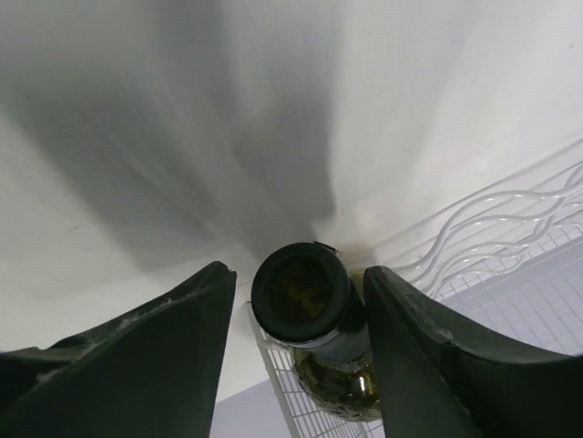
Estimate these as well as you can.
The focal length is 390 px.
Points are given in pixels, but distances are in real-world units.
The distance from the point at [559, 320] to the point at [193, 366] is 0.55 meters.
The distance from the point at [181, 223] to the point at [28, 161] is 0.05 meters.
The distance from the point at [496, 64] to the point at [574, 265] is 0.52 meters.
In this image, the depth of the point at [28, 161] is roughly 0.09 meters.
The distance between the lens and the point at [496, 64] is 0.13 meters.
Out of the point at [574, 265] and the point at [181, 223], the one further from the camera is the point at [574, 265].
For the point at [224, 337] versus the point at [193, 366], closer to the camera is the point at [193, 366].
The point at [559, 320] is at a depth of 0.49 meters.
